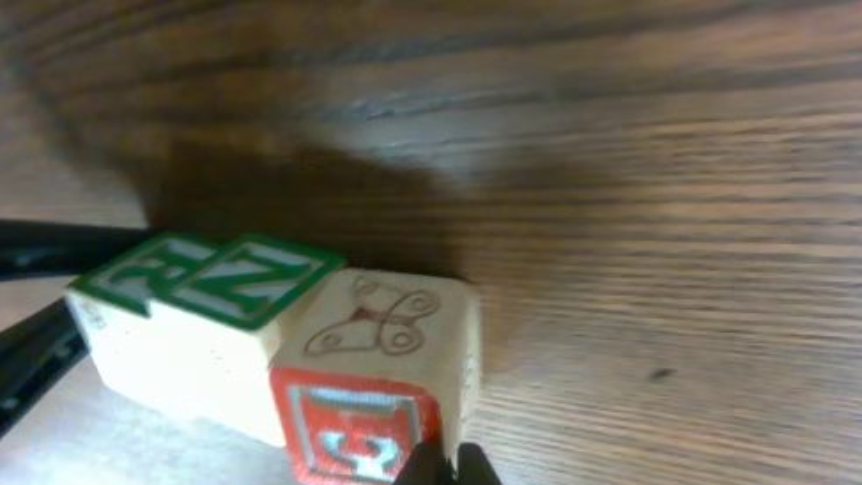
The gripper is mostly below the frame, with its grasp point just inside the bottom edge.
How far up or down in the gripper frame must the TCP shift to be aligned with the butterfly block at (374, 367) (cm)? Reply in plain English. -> The butterfly block at (374, 367) is 1.6 cm up.
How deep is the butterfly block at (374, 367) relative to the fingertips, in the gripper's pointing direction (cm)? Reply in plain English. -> The butterfly block at (374, 367): 0.7 cm.
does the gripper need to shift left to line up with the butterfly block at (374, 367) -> Yep
